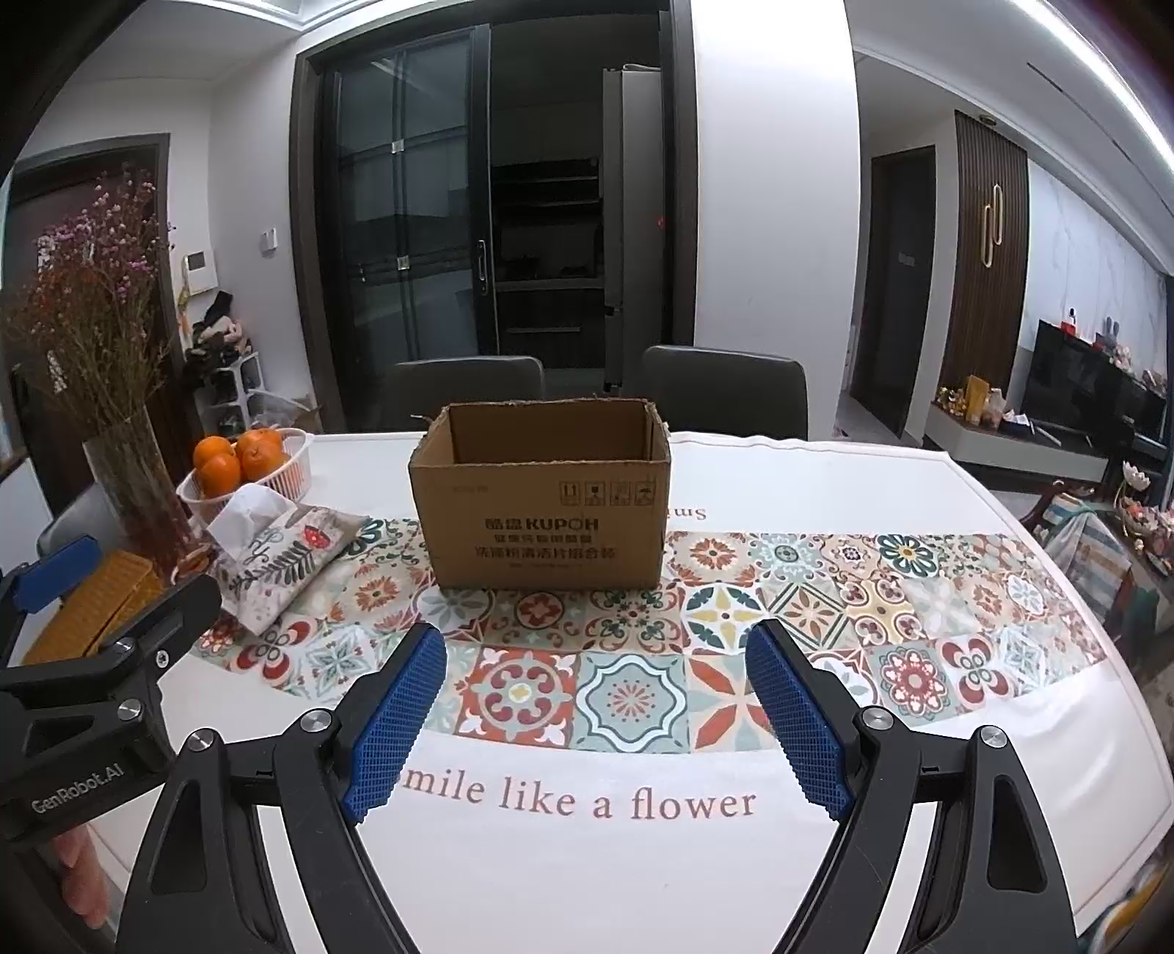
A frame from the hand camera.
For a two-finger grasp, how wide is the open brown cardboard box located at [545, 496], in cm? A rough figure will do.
Somewhere near 23 centimeters.
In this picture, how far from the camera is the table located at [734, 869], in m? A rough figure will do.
About 0.22 meters from the camera.
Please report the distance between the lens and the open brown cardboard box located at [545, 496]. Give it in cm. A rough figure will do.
Estimated at 39 centimeters.
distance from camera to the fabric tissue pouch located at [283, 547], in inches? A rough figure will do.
It's roughly 17 inches from the lens.
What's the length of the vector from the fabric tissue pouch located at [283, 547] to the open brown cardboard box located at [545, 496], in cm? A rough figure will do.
That's roughly 32 centimeters.
